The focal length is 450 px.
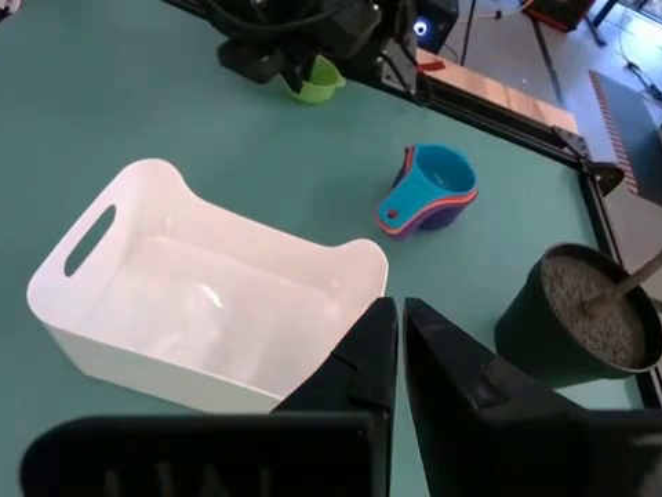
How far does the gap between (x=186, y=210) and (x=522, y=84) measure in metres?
2.75

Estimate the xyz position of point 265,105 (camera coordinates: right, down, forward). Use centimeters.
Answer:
(-7.3, -16.2, 51.7)

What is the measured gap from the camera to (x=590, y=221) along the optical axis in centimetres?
57.9

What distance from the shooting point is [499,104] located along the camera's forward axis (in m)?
0.69

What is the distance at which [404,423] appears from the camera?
34.3 centimetres

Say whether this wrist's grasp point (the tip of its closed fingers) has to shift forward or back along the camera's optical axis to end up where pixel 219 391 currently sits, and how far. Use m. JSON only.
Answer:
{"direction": "forward", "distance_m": 0.162}

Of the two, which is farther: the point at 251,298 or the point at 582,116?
the point at 582,116

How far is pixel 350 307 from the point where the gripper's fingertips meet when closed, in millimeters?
270

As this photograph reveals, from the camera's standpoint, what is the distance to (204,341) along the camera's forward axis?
33.6 centimetres

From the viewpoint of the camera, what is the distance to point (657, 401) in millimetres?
411

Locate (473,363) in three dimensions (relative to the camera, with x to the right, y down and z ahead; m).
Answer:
(0.023, 0.018, 0.070)

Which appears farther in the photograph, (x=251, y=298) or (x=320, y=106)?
(x=320, y=106)

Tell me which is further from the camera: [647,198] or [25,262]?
[647,198]

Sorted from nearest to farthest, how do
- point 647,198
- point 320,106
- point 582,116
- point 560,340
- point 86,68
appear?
point 560,340 → point 86,68 → point 320,106 → point 647,198 → point 582,116

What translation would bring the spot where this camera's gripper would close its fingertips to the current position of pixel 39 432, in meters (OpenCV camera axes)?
(-0.189, 0.090, 0.167)

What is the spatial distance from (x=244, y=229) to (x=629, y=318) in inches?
13.03

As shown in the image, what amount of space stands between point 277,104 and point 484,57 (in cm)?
256.1

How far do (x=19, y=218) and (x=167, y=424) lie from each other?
385mm

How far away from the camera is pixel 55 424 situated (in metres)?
0.28

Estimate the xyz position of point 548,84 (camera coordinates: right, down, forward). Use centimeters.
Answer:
(136.1, -102.4, 271.5)

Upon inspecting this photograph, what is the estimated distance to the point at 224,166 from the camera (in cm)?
44.4

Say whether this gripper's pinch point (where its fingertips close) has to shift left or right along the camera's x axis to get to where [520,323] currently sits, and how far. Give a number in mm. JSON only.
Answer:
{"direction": "right", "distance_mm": 144}

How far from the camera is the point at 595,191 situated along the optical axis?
1.997ft

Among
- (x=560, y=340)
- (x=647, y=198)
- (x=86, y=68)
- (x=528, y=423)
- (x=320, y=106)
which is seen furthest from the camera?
(x=647, y=198)

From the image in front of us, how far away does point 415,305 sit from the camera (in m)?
0.10

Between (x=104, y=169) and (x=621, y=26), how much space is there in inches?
172.65

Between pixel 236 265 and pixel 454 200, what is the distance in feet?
0.69
